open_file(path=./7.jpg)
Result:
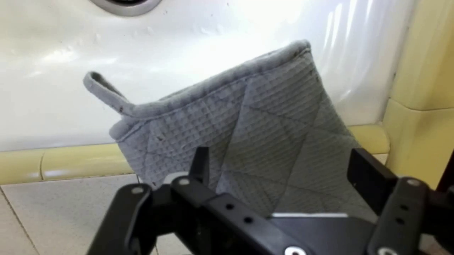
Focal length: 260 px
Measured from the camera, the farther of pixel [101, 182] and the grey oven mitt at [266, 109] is pixel [101, 182].
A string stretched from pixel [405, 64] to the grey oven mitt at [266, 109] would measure 12.4 cm.
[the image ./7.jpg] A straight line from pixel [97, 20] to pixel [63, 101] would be 11.8 cm long.
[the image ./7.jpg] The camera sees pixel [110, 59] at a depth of 33.0 cm.
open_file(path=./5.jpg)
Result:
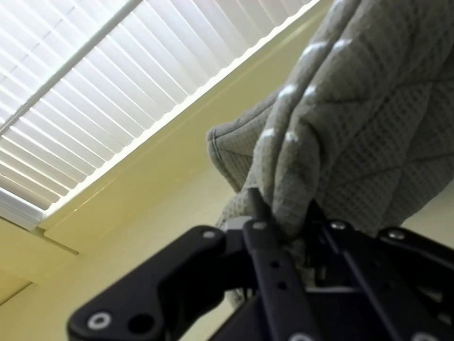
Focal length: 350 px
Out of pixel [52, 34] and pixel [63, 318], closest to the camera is pixel [52, 34].
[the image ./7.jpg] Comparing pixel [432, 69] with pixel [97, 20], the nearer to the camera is pixel [432, 69].
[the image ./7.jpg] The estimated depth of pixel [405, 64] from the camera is 19.8 cm.
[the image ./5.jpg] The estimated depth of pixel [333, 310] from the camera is 8.9 cm.
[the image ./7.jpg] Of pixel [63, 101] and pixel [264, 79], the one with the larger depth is pixel [63, 101].
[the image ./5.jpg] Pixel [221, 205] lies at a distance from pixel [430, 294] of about 36.4 cm.
